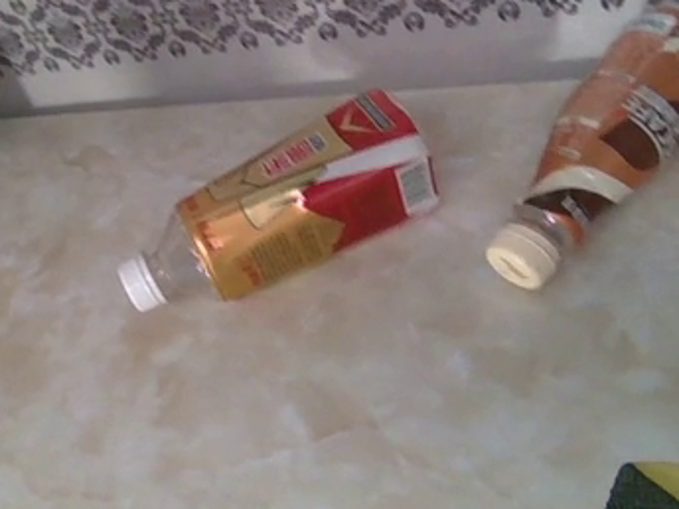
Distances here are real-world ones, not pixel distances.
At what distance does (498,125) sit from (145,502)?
0.997ft

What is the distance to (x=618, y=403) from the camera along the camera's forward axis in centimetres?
36.5

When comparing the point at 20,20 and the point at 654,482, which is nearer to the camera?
the point at 654,482

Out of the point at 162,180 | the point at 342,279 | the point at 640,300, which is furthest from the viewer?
the point at 162,180

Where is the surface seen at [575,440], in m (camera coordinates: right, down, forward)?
(0.100, 0.080, 0.358)

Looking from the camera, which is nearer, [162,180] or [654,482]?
[654,482]

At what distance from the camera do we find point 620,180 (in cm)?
40.4

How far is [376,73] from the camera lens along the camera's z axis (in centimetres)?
55.5

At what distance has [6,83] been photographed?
63.2 cm

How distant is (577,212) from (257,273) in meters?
0.17

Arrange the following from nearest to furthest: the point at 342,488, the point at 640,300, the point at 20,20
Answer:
the point at 342,488 < the point at 640,300 < the point at 20,20

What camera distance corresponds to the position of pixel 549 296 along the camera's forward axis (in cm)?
40.8

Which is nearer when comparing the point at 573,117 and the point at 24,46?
the point at 573,117

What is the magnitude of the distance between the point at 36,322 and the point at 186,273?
13.2 centimetres

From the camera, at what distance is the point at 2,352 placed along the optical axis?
46.9cm

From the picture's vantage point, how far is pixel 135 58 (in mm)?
584

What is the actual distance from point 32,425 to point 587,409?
0.29 m

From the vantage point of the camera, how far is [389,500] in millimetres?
358

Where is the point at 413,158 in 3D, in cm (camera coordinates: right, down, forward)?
(3.8, -5.1, 41.8)

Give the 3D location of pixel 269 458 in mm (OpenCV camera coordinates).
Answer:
(-35, 99, 383)

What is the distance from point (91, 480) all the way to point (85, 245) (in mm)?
178

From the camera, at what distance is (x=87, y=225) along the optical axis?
52.8 cm

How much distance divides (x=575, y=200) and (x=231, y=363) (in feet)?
0.64
